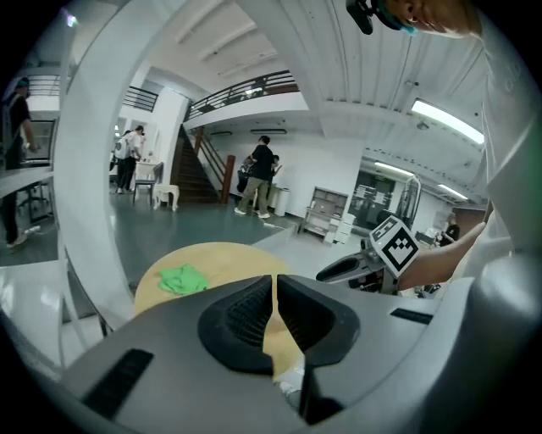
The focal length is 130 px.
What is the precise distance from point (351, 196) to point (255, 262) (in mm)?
3390

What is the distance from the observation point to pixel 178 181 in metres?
2.623

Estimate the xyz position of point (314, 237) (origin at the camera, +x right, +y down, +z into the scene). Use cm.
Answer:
(111.7, 62.2, 328.9)

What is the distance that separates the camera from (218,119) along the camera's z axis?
10.472ft

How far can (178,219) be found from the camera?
1778mm

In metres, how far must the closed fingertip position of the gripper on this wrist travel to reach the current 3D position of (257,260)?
0.507

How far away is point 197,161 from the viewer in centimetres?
360.5

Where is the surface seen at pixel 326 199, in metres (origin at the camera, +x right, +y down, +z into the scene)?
(1.474, -0.410, 3.345)

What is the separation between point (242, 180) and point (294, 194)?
5.755 ft

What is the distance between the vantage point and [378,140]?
8.196 ft

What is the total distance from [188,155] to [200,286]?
4432mm

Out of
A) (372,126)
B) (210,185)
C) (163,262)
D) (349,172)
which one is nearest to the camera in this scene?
(163,262)

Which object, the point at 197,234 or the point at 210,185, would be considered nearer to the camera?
the point at 197,234

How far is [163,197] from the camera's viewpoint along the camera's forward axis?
195.9cm

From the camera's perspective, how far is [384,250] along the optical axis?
0.157m

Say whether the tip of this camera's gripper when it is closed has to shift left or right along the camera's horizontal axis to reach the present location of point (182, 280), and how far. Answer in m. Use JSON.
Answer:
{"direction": "left", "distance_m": 0.293}

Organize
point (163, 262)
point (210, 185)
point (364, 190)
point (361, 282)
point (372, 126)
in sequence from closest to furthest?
point (361, 282)
point (163, 262)
point (372, 126)
point (210, 185)
point (364, 190)

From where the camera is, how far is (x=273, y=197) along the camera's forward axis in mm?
3834

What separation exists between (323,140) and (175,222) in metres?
3.979

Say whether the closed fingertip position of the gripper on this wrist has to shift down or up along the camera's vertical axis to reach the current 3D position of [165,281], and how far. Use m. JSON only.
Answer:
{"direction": "down", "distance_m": 0.160}

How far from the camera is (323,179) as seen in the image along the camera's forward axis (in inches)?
131.14

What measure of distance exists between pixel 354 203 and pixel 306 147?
2597mm

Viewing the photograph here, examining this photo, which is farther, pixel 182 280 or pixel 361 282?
pixel 182 280

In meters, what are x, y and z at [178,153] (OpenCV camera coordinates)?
(-1.789, -1.150, 1.963)

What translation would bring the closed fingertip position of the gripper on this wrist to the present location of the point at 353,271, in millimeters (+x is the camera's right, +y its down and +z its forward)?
(137, 50, 86)

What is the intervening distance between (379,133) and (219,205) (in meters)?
4.321

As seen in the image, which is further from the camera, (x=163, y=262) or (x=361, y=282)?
(x=163, y=262)
